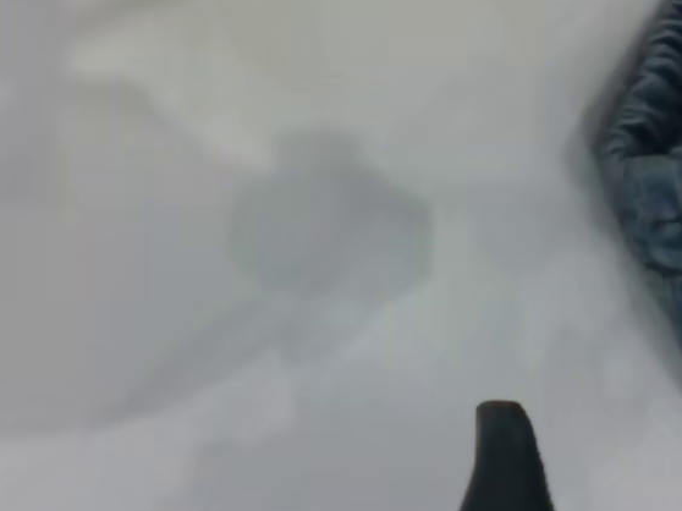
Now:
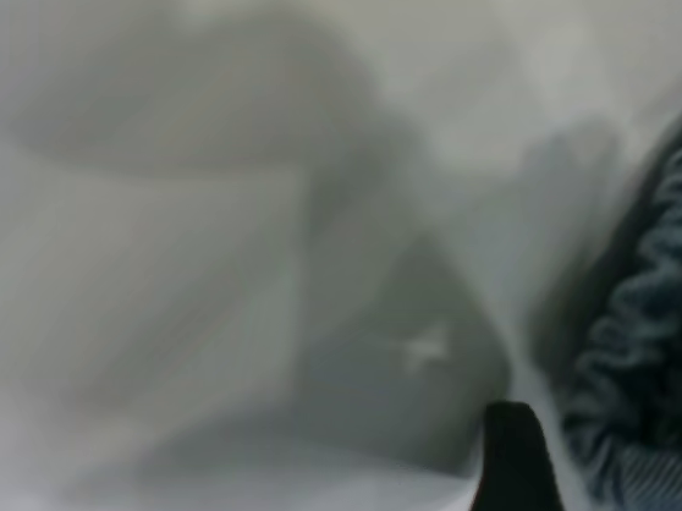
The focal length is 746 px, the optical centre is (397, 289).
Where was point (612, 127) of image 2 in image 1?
[615, 19]
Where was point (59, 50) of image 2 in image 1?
out of view
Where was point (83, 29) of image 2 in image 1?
out of view
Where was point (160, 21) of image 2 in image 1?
out of view
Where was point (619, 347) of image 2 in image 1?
[629, 128]
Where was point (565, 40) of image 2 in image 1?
out of view
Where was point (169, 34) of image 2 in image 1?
out of view
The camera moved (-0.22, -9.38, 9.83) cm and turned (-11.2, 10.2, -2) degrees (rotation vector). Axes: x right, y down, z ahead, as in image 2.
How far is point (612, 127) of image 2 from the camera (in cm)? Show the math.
Same point in image 1: (615, 19)
Lens distortion: small
With the camera's turn undone = (615, 19) rotated by (11.2, -10.2, 2) degrees = (502, -140)
Parallax in y = -140 - 127 = -267 px
Pixels from centre = -140 - 289 = -429 px
Depth = (focal length · move down - pixels from centre · move ahead) / parallax = (746 · (-9.38) - (-429) · 9.83) / (-267) = (-6997.48 - (-4217.07)) / (-267) = -2780.41 / (-267) = 10.4 cm
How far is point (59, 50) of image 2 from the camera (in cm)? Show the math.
Same point in image 1: out of view, so can't triangulate
Estimated depth ≈ 7.7 cm
